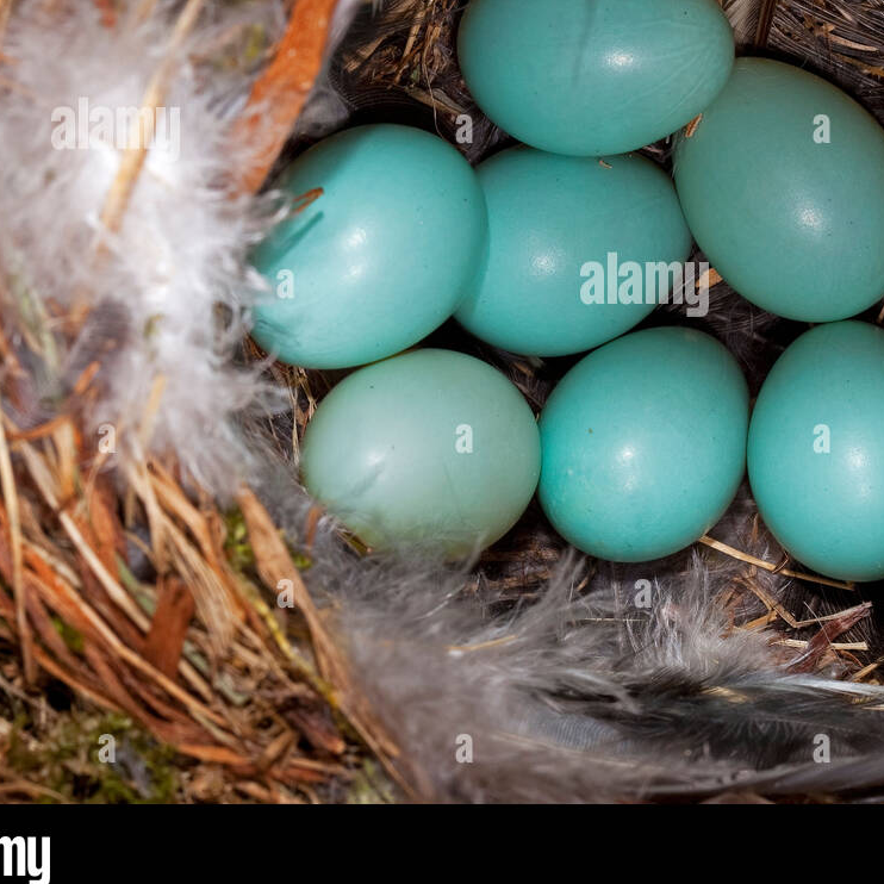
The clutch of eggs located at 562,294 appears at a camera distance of 11.1 cm.
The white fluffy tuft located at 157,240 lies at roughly 8.4 cm from the camera.
